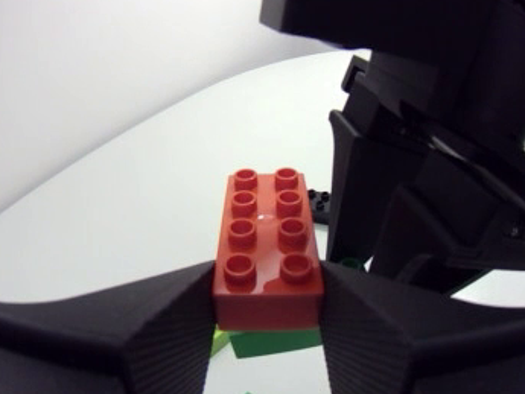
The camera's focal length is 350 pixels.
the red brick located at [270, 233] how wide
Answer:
3.1 cm
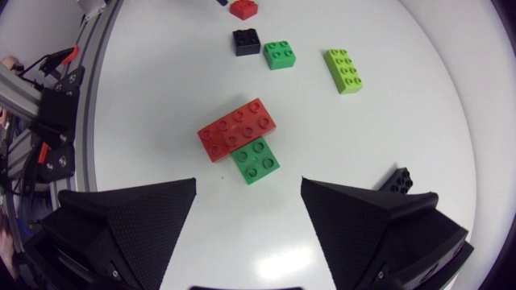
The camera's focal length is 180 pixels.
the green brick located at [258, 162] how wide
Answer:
3.2 cm
